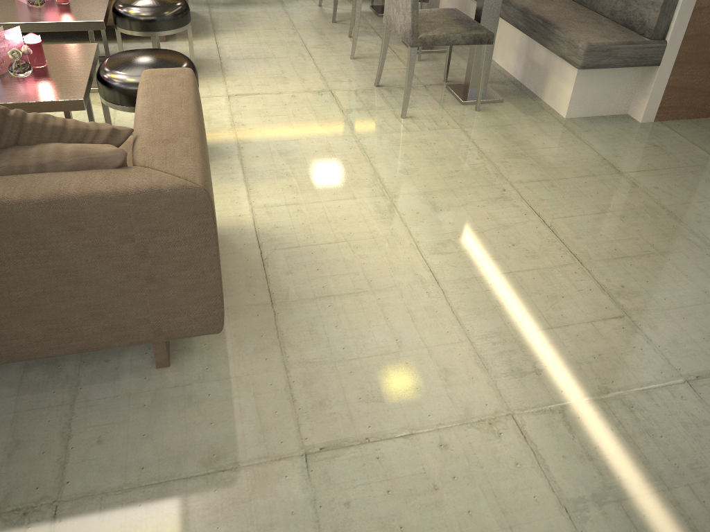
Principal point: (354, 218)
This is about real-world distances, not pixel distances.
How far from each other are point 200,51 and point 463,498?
10.9 feet

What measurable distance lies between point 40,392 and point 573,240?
193 cm

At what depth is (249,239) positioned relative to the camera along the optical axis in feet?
7.64

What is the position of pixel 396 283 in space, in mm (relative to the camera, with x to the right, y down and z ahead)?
(148, 232, 2159)

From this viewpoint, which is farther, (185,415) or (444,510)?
(185,415)

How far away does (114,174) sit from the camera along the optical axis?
4.83 feet

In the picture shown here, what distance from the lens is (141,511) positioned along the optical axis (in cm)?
143

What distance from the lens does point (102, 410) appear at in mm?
1656

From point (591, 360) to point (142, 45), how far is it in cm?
342

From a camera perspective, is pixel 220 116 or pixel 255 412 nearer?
pixel 255 412

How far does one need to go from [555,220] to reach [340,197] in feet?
2.95

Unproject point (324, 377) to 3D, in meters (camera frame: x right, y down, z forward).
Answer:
(-0.09, 0.47, 1.79)

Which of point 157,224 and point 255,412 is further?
point 255,412

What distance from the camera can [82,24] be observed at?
10.2 feet

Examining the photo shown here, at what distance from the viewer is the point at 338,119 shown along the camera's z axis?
325cm

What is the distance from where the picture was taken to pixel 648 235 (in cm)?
249

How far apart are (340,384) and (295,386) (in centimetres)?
13

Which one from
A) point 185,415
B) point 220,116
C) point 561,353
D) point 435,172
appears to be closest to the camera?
point 185,415

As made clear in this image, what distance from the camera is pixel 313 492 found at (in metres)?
1.49

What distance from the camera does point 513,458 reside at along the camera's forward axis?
5.24ft

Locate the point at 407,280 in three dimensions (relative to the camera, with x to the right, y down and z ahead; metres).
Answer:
(0.19, 0.22, 2.17)

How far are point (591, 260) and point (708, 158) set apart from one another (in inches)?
49.1

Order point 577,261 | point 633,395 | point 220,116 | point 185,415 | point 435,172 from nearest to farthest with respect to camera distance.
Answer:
point 185,415
point 633,395
point 577,261
point 435,172
point 220,116
